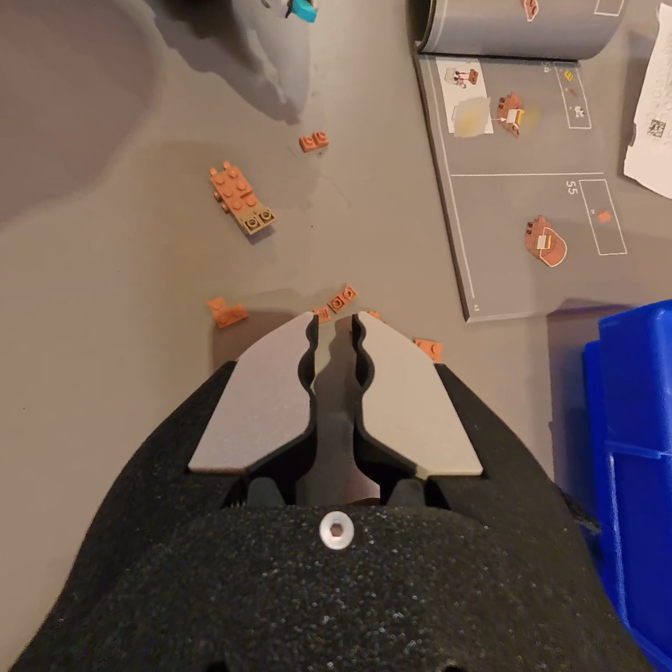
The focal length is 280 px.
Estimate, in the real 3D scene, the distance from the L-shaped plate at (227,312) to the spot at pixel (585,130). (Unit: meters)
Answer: 0.276
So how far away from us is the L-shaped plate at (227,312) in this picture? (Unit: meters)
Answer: 0.148
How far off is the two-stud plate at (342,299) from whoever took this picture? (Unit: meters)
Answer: 0.157
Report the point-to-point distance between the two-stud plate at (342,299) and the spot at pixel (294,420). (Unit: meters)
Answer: 0.094
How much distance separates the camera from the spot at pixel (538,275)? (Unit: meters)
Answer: 0.176
